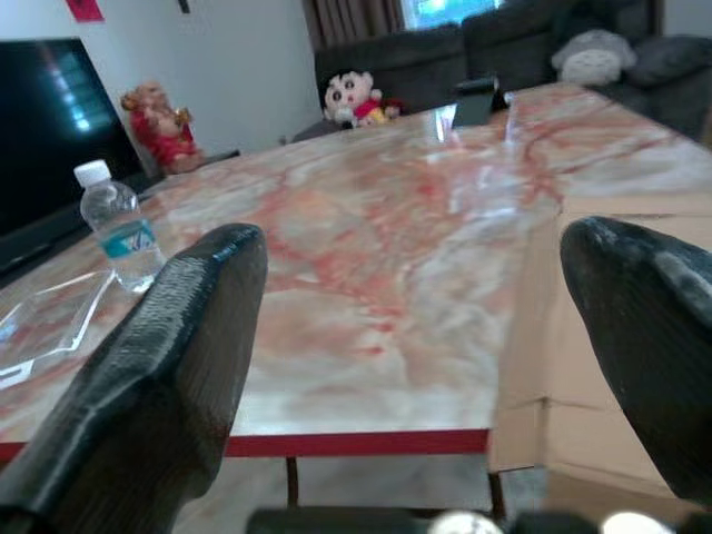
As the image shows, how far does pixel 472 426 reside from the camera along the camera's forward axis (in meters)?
0.222

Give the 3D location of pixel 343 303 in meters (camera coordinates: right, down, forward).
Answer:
(-0.009, 0.035, 0.356)

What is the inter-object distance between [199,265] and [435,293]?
279mm

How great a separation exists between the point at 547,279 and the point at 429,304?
0.268 feet

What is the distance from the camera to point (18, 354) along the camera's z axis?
16.55 inches

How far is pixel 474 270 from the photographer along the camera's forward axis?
349mm

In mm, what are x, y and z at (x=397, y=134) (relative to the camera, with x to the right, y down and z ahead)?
(82, -239, 852)

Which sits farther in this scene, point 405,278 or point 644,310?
point 405,278

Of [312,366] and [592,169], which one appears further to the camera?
[592,169]

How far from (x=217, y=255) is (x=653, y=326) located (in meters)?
0.069

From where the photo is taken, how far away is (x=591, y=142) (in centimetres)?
53.7

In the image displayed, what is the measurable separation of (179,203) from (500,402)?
726 millimetres

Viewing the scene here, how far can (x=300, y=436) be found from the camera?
0.249 m

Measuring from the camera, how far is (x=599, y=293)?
83mm

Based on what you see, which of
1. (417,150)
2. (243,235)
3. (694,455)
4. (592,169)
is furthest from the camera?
(417,150)

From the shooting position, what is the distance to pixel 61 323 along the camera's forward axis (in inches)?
18.05

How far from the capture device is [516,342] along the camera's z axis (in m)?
0.259

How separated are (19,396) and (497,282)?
0.385 meters

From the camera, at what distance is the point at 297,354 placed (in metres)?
0.313

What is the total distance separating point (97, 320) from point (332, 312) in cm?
25.6

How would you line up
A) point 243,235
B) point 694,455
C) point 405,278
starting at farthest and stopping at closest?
point 405,278 → point 243,235 → point 694,455

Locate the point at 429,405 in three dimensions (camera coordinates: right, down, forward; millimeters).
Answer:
(41, 79, 242)

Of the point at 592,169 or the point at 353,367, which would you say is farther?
the point at 592,169
